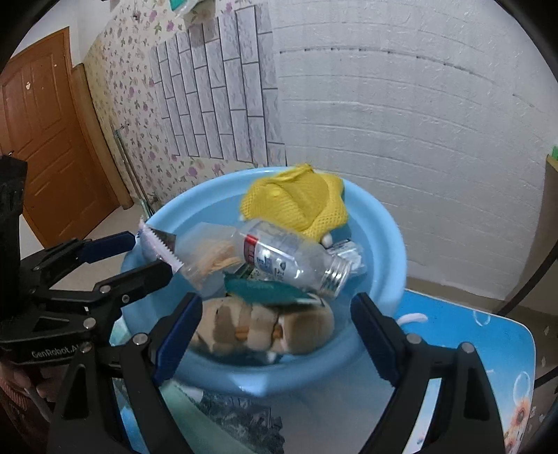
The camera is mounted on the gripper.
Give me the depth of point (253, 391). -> 0.085 m
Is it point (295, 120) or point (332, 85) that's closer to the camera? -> point (332, 85)
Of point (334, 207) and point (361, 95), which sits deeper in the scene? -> point (361, 95)
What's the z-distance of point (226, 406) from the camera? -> 0.144 m
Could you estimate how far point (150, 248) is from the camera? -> 0.156 m
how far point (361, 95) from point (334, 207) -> 0.454 m
